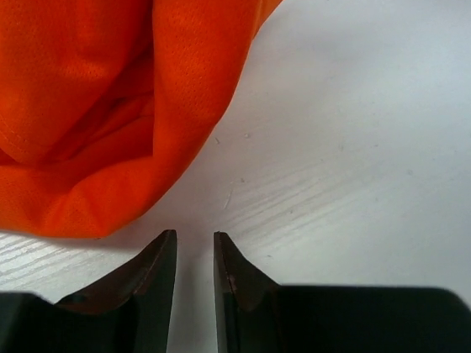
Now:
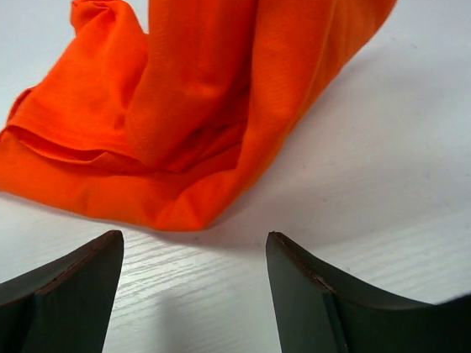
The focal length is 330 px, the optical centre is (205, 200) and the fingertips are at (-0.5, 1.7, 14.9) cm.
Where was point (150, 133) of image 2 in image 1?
[21, 126]
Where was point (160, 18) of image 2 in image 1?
out of view
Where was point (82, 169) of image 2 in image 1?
out of view
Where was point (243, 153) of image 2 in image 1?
[156, 154]
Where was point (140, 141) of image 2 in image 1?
[9, 136]
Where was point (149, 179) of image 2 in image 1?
[27, 170]
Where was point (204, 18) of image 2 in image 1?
out of view
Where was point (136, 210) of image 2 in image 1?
[13, 213]
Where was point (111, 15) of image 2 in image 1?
out of view
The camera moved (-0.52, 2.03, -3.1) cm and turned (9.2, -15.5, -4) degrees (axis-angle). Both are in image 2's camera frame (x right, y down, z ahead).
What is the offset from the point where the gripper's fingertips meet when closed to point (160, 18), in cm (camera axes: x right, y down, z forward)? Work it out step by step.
Same point in image 1: out of view, so can't triangulate
Estimated depth ≈ 13.2 cm
Right of the camera = (x − centre x) × depth / focal length = (160 − 205) × 13.2 / 330 = -1.8 cm
Down from the camera = (y − centre y) × depth / focal length = (18 − 200) × 13.2 / 330 = -7.3 cm
From the fingertips = (right, down, depth) − fingertips = (-1.8, -7.3, 13.2) − (-0.5, 1.7, 14.9) = (-1.3, -9.0, -1.7) cm
Would closing now pinch that exact spot? no
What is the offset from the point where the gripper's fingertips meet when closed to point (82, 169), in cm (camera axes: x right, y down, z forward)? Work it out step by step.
Same point in image 1: out of view, so can't triangulate
Estimated depth ≈ 20.8 cm
Right of the camera = (x − centre x) × depth / focal length = (82 − 205) × 20.8 / 330 = -7.8 cm
Down from the camera = (y − centre y) × depth / focal length = (169 − 200) × 20.8 / 330 = -2.0 cm
From the fingertips = (right, down, depth) − fingertips = (-7.8, -2.0, 20.8) − (-0.5, 1.7, 14.9) = (-7.3, -3.7, 5.9) cm
Would closing now pinch that exact spot? no
